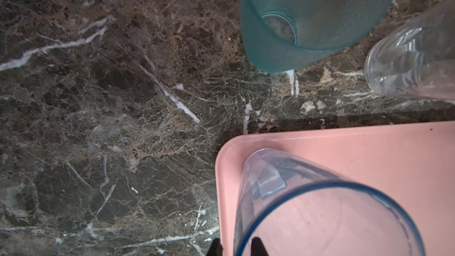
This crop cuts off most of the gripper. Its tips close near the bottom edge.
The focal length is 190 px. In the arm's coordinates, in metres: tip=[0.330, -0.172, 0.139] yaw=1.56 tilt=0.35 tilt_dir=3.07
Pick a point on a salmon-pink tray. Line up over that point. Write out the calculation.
Salmon-pink tray: pixel (436, 165)
Going straight down, the gripper lands at: (232, 249)
Gap right in the image ≈ 0.242 m
Gap up in the image ≈ 0.011 m
Image right, in the arm's axes = (cos(yaw), sin(yaw)) = (cos(1.56), sin(1.56)) = (0.011, 1.000)
Image up, in the arm's axes = (-sin(yaw), cos(yaw)) = (-1.000, 0.011)
Move = gap right · image right + gap up · image up = 0.242 · (0.011, 1.000) + 0.011 · (-1.000, 0.011) = (-0.008, 0.242) m
New position = tip + move = (0.330, -0.172) + (-0.008, 0.242) = (0.322, 0.070) m
Length of the move = √((-0.008)² + 0.242²) = 0.242 m
Lined up before moving (within 0.02 m)? 0.242 ≥ 0.02, so no
